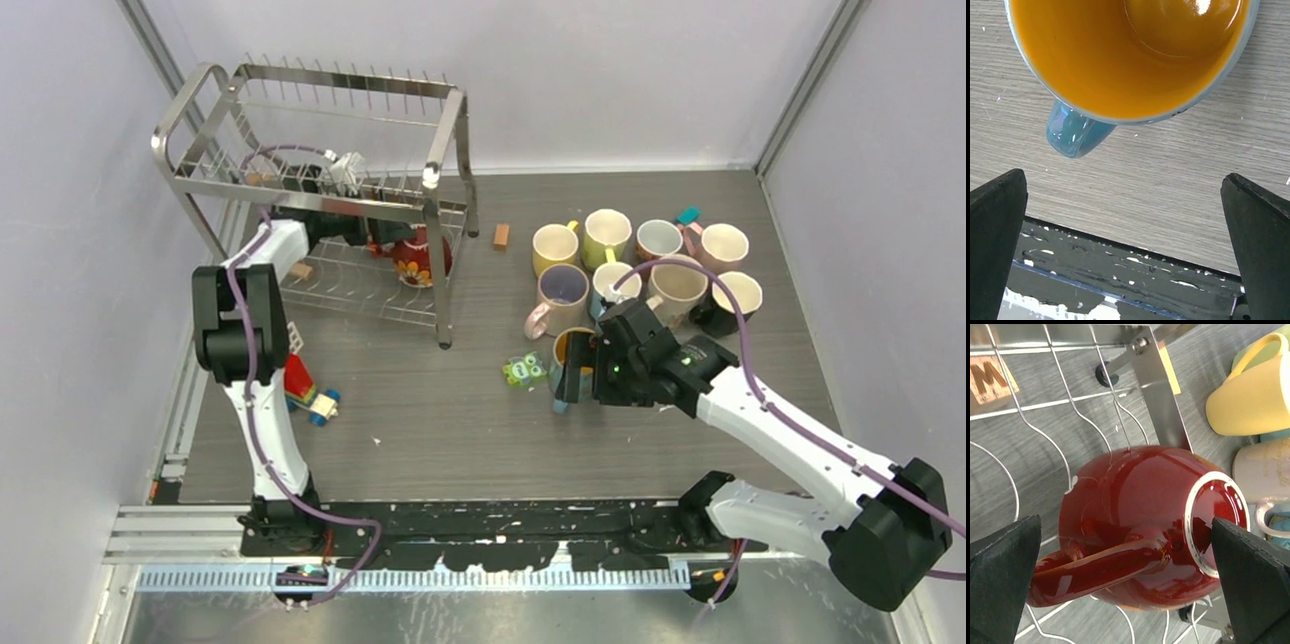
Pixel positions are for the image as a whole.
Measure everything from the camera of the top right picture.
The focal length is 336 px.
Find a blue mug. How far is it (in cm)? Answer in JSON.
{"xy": [1114, 18], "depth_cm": 19.1}
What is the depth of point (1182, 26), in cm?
20.3
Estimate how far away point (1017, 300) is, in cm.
38.1
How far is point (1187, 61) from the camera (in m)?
0.21
